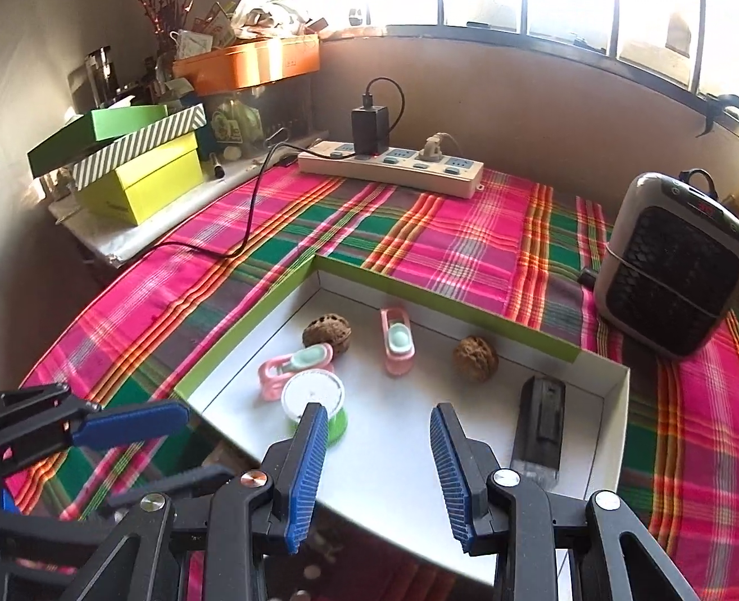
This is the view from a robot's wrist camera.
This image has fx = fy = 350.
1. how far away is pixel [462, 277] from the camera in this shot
Somewhere near 28.9 cm.
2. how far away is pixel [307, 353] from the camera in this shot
Somewhere near 20.6 cm.
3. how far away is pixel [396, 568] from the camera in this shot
Somewhere near 13.4 cm.
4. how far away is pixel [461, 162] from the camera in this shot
Somewhere near 42.0 cm.
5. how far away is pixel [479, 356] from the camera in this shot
Somewhere near 19.8 cm.
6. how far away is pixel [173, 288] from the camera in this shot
Somewhere near 30.2 cm.
